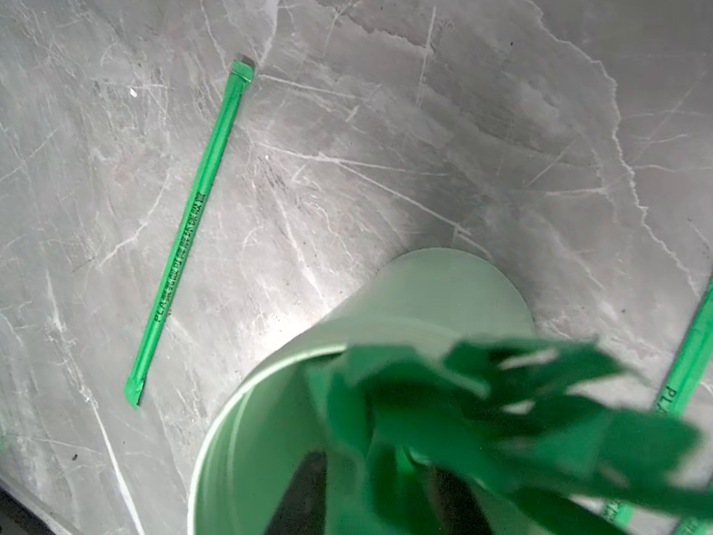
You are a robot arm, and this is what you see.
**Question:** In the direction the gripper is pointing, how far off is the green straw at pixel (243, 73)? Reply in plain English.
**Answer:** About 22.2 cm.

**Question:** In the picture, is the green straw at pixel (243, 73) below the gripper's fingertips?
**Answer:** No.

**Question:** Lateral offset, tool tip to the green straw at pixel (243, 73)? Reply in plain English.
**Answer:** Maybe 7.6 cm to the left.

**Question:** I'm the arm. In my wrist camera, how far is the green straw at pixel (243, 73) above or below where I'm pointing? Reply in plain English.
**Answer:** Just 4.0 cm up.

